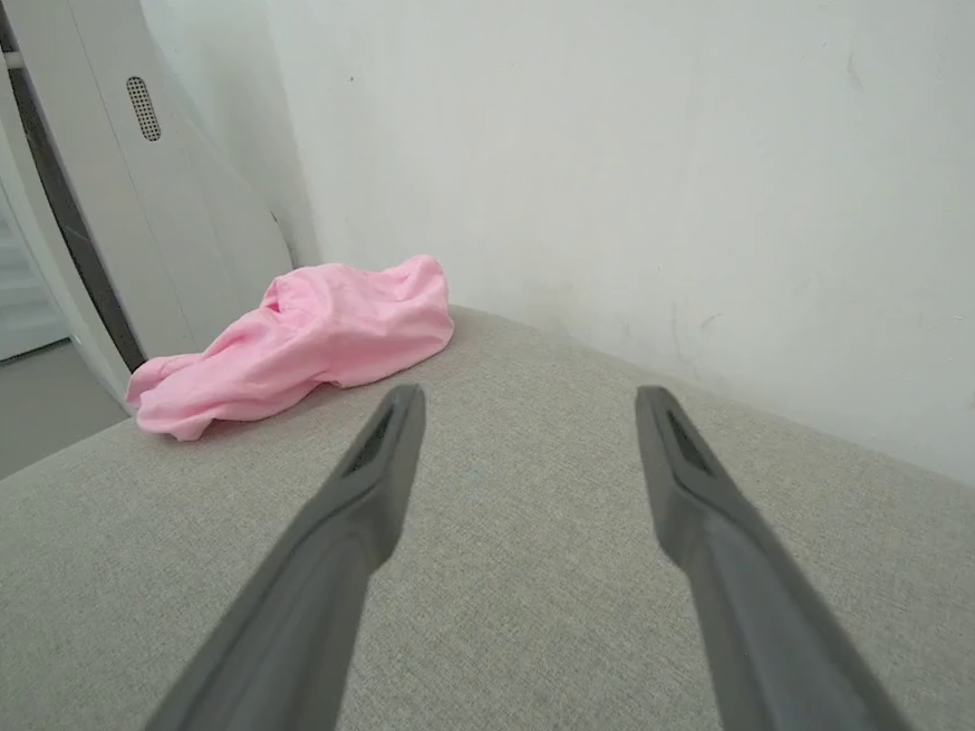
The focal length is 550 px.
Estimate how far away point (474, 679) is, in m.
0.22
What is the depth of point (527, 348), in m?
0.50
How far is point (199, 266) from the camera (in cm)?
90.1
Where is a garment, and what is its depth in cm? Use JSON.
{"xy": [303, 338], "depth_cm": 39.4}
